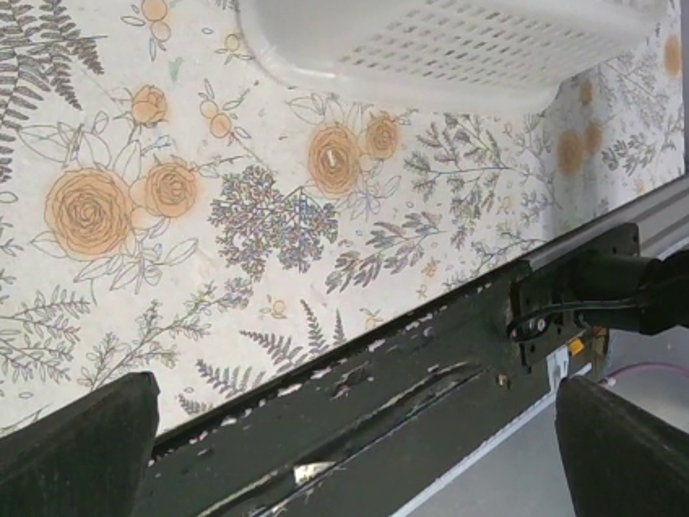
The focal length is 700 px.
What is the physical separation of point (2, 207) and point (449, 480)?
0.351 metres

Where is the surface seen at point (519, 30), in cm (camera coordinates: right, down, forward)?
(9.1, -11.9, 36.7)

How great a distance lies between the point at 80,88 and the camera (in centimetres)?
30.8

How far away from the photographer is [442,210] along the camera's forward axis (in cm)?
47.5

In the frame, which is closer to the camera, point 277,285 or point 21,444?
point 21,444

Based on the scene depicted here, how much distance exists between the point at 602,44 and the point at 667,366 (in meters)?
0.449

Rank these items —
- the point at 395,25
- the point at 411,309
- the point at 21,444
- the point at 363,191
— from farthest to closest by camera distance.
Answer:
the point at 411,309
the point at 363,191
the point at 395,25
the point at 21,444

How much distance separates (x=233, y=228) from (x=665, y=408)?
1.931ft

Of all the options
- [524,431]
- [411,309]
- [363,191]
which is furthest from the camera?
[524,431]

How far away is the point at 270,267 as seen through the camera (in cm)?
38.3

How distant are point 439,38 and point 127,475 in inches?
11.38

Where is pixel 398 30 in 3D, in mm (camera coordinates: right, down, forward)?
(27, -111, 347)

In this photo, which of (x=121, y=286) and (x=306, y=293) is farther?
(x=306, y=293)

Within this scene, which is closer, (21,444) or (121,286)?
(21,444)

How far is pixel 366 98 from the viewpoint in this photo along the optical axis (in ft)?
1.382

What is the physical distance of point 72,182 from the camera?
30.9 centimetres

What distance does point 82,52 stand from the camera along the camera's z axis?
0.308 m

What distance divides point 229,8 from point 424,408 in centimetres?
27.9

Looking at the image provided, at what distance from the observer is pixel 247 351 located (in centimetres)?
37.6

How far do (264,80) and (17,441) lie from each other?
29.5 cm

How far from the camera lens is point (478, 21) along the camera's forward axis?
349 mm

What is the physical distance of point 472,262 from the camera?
0.502 m

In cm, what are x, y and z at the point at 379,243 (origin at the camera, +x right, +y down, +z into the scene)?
(2.2, -0.9, 43.7)
